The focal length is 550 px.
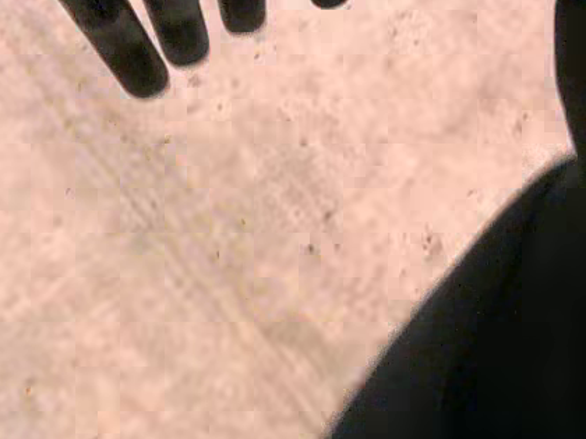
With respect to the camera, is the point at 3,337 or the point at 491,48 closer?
the point at 3,337

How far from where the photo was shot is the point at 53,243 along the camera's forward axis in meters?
0.488

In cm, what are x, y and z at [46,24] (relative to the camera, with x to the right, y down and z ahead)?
(-22.4, -17.9, 51.9)

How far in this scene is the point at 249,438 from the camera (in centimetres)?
50.2

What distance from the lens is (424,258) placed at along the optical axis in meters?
0.584

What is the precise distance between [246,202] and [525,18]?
45.2 centimetres

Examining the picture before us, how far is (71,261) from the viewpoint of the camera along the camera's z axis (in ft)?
1.605

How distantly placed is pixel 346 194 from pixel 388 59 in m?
0.171

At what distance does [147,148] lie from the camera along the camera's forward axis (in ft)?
1.720

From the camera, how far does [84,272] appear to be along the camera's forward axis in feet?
1.608

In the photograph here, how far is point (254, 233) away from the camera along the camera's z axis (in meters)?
0.538

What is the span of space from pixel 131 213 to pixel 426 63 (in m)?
0.370

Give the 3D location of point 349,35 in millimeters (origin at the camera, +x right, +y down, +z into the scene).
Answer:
(64, -206, 608)

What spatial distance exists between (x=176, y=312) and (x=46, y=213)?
5.50 inches

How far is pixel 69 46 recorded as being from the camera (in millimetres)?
520

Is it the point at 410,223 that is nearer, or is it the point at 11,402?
the point at 11,402

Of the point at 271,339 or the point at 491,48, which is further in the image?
the point at 491,48

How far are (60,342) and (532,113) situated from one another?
1.898 feet

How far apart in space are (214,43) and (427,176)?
26.7 cm

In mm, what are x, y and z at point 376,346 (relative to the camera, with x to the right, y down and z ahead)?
(85, 129, 551)

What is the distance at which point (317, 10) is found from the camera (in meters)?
0.602
